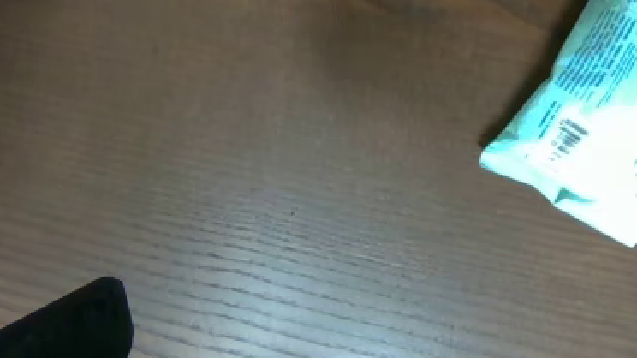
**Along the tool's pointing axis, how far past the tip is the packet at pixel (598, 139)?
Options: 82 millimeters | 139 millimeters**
139 millimeters

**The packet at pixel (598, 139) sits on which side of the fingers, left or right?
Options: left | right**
right

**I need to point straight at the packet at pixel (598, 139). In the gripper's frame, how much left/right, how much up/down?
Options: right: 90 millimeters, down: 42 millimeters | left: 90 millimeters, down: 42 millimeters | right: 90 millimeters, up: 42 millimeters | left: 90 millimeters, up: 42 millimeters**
right: 90 millimeters, down: 42 millimeters

